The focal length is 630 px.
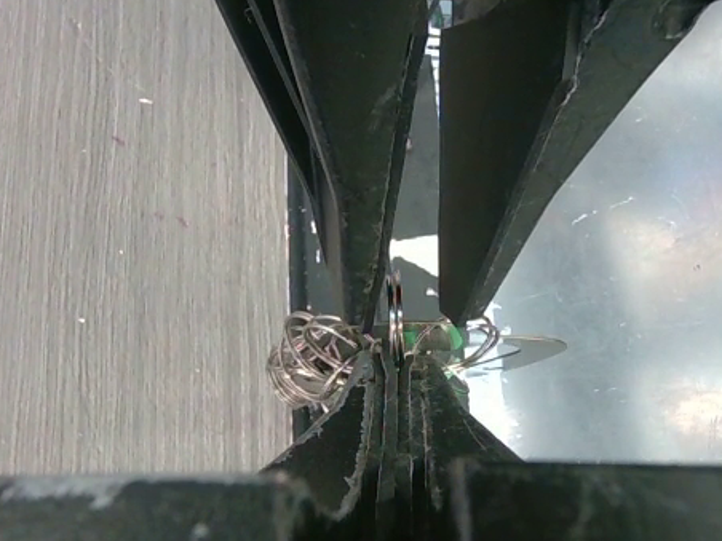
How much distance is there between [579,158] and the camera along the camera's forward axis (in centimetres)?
10.7

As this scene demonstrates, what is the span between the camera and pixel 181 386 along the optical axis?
39.7 cm

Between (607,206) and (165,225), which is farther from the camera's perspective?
(607,206)

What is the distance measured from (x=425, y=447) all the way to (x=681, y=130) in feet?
1.64

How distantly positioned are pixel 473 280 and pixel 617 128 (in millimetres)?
416

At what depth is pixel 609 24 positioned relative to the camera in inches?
3.26

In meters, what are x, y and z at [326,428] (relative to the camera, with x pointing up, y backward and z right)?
(-0.024, -0.094, -0.005)

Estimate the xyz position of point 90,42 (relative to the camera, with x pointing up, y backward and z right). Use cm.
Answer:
(16.1, -46.2, -19.0)

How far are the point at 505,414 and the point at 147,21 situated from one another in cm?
37.8

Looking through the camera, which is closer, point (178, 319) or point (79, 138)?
point (178, 319)

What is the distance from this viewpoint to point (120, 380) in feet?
1.29

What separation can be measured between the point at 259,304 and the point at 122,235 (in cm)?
10.0

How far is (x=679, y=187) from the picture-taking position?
1.567ft

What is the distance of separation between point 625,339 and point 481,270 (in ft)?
1.15

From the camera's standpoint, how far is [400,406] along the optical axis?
0.10 metres

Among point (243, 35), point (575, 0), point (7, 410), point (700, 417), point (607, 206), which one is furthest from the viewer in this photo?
point (607, 206)

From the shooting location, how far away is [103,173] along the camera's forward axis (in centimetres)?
43.4

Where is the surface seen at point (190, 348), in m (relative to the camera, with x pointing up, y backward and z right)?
(-0.050, -0.405, -0.107)

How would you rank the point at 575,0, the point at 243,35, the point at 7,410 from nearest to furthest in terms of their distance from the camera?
the point at 575,0 → the point at 243,35 → the point at 7,410

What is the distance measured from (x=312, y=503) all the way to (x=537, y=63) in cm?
8.0

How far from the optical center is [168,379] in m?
0.40

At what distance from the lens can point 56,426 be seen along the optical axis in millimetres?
383
